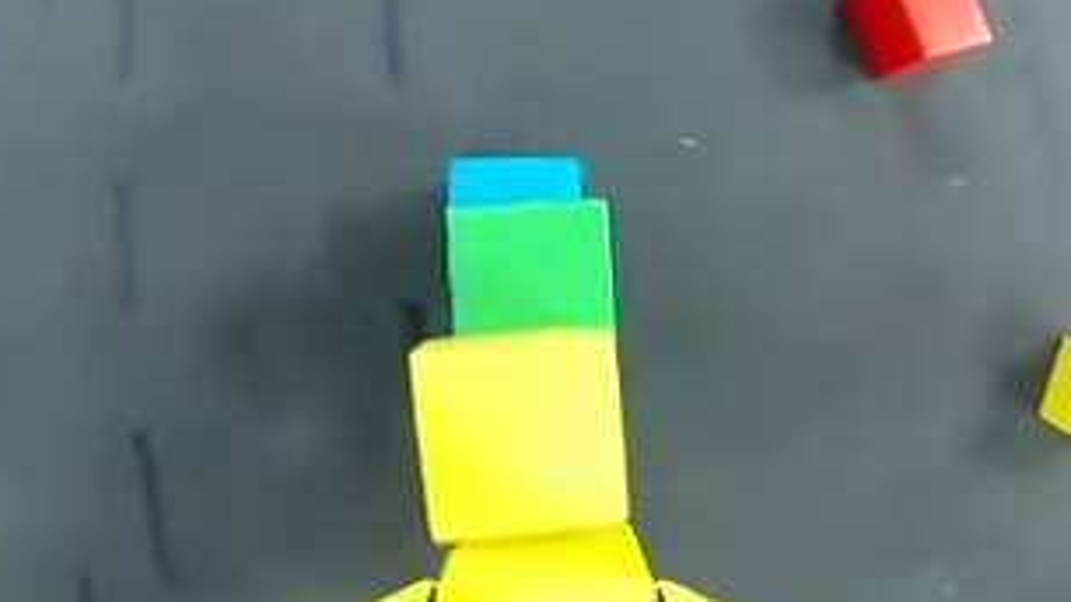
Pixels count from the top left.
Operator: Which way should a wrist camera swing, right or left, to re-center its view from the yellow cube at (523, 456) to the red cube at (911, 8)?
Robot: right
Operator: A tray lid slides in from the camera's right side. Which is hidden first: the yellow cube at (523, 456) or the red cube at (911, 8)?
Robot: the red cube
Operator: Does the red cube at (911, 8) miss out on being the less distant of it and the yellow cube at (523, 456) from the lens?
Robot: yes
